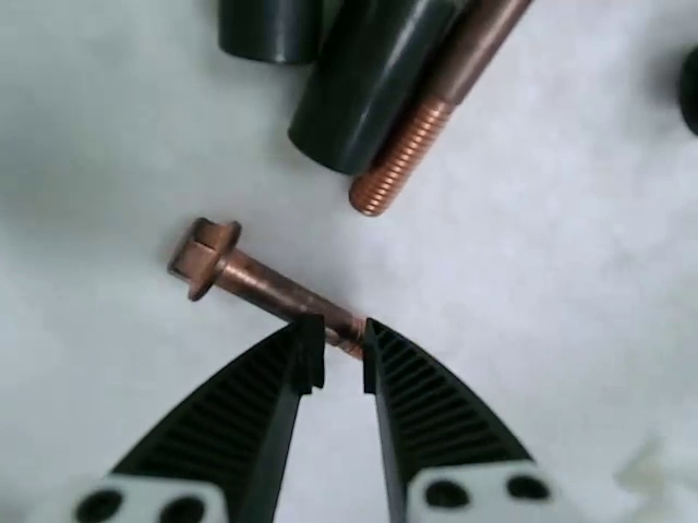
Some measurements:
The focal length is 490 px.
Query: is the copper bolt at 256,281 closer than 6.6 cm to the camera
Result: no
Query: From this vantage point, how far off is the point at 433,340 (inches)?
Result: Maybe 5.4 in.
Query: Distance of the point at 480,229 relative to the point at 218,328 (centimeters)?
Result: The distance is about 7.6 cm.
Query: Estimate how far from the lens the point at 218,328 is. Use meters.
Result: Around 0.139 m.
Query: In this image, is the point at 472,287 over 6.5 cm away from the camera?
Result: yes
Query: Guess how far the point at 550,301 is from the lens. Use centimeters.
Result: I'd estimate 13.0 cm.
